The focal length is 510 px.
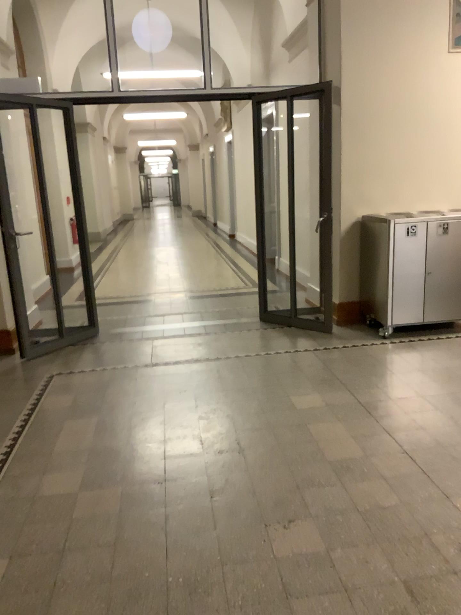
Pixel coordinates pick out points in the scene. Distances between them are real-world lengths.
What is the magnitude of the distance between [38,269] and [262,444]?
2611 mm

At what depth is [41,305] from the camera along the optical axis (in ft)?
14.4

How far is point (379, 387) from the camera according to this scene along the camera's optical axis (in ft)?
11.0

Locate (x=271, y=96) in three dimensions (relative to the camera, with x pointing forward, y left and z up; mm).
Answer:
(4496, -366, 1787)

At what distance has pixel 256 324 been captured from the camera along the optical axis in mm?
4914

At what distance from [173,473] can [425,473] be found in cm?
117

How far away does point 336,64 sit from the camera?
171 inches

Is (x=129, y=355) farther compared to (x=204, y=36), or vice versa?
(x=204, y=36)

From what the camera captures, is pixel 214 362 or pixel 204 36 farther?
pixel 204 36

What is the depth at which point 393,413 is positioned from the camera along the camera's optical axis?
2953 millimetres

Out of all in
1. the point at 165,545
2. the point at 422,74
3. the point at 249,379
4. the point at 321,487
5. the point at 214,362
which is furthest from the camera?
the point at 422,74

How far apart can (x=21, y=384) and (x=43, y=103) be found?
224cm

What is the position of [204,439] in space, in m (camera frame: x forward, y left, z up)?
(2.79, 0.14, -0.75)

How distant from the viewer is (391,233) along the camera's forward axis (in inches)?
164

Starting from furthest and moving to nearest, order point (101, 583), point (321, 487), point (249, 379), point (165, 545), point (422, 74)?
point (422, 74) > point (249, 379) > point (321, 487) > point (165, 545) > point (101, 583)

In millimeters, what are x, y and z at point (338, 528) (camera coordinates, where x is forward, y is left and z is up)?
(2021, -428, -894)

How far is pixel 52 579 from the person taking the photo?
6.07 feet

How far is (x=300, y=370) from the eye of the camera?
12.2 ft

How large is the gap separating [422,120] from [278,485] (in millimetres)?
3608

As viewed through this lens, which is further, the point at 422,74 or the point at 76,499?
the point at 422,74

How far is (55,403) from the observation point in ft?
11.0

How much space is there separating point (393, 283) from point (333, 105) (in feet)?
5.21

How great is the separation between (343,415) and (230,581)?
138 cm
